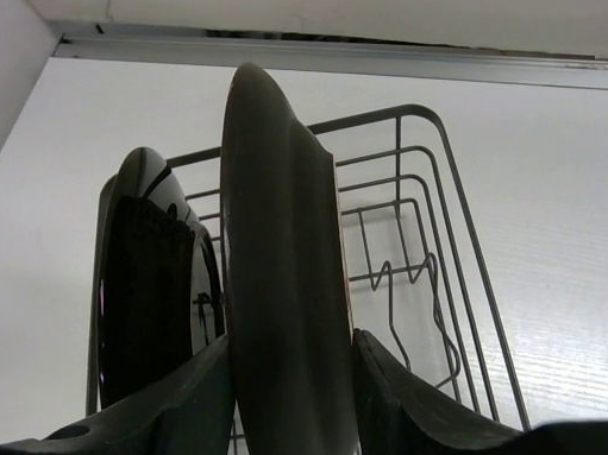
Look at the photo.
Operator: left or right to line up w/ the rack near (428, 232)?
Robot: right
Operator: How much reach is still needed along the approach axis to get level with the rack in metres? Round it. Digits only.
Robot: 0.21
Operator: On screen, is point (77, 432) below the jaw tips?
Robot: yes
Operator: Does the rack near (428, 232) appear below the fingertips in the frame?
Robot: no
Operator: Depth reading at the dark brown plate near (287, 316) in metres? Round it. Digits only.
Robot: 0.14
